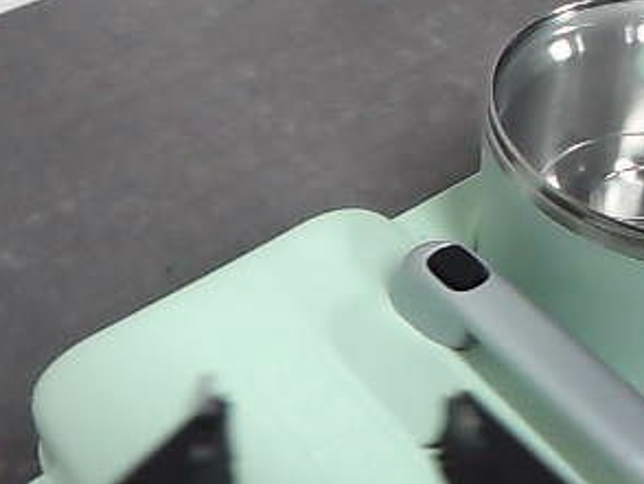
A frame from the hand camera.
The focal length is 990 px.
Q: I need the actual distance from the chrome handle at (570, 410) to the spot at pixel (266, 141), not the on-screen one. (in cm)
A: Close to 32.4 cm.
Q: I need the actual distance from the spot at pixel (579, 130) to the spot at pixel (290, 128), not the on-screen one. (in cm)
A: Close to 21.7 cm.
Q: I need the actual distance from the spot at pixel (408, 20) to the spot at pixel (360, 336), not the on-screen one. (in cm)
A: Close to 35.4 cm.
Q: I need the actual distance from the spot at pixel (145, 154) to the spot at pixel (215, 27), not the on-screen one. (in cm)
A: Close to 13.3 cm.
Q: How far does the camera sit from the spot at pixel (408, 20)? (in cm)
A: About 67.5 cm.
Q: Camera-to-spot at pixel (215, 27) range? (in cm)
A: I'd estimate 67.8 cm.
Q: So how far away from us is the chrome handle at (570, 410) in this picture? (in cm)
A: Roughly 31.1 cm from the viewpoint.
